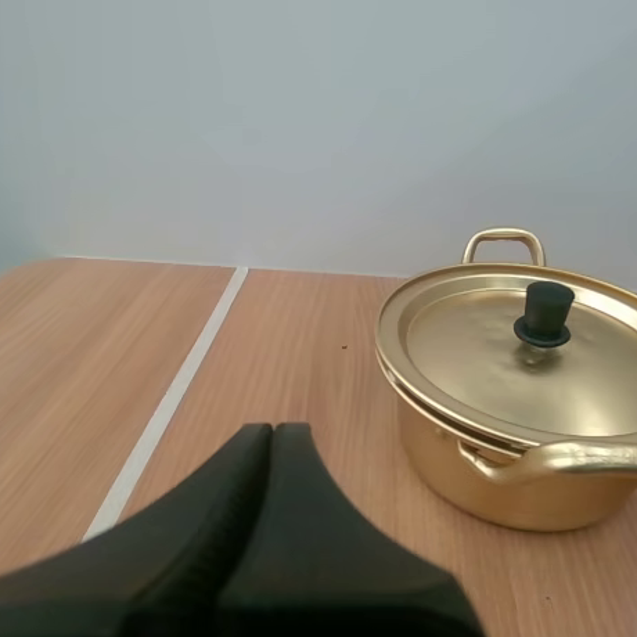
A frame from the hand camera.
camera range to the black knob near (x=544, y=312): 26.5 cm
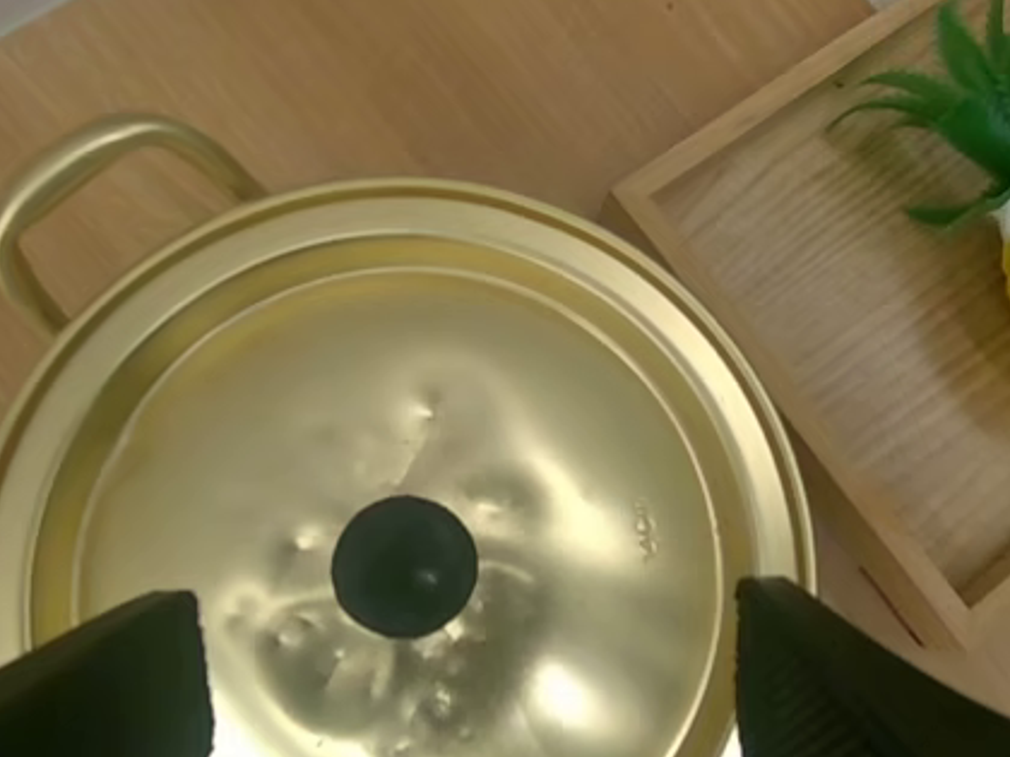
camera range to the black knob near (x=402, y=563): 17.9 cm
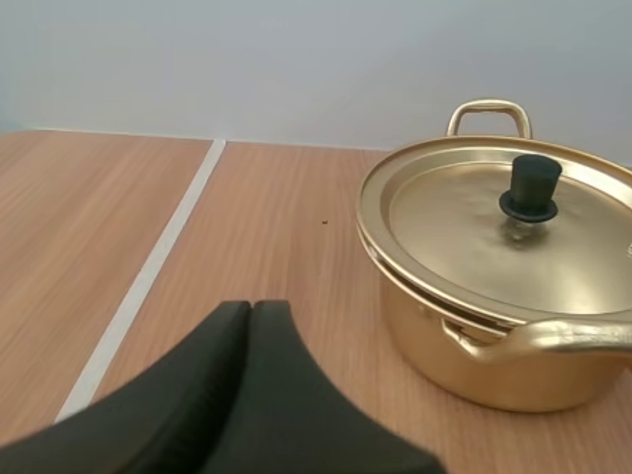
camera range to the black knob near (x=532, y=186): 26.5 cm
